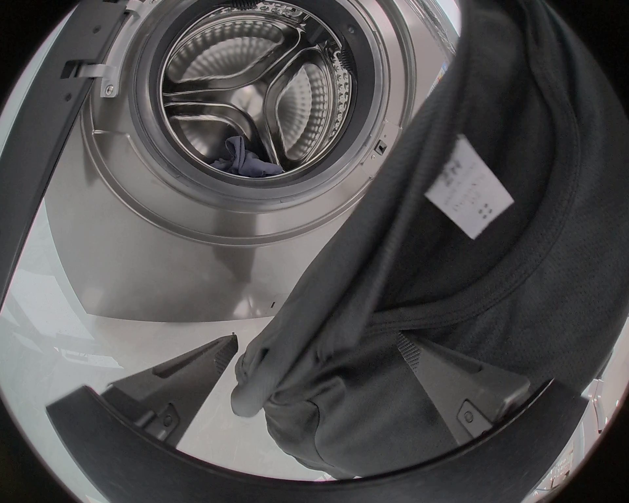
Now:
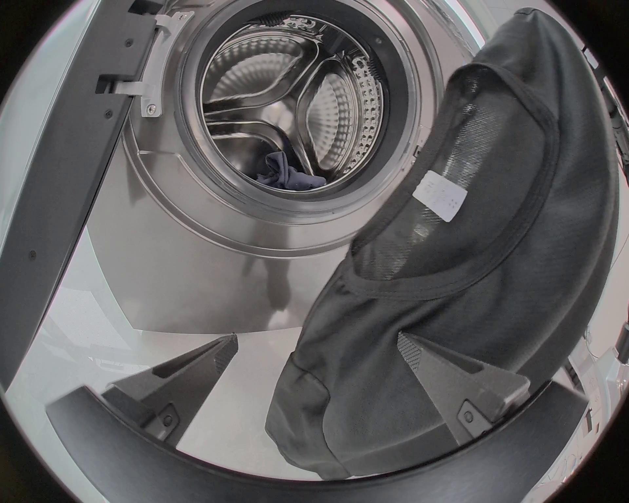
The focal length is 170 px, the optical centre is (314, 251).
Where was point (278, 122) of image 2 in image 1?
[247, 107]
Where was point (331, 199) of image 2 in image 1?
[282, 188]
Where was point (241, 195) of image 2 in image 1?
[185, 179]
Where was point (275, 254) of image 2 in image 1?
[222, 241]
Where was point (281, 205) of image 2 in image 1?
[229, 191]
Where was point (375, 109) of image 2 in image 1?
[344, 101]
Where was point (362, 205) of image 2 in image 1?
[316, 196]
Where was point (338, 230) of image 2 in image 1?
[290, 220]
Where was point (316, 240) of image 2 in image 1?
[267, 229]
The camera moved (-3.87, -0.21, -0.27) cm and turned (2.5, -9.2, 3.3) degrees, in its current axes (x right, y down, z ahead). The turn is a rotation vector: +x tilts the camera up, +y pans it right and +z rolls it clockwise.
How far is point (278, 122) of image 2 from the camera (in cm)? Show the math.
Match in image 1: (247, 107)
Lens distortion: too large to triangulate
Depth by eye ≈ 37.1 cm
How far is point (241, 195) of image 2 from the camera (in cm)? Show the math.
Match in image 1: (185, 179)
Lens distortion: too large to triangulate
Depth by eye ≈ 19.1 cm
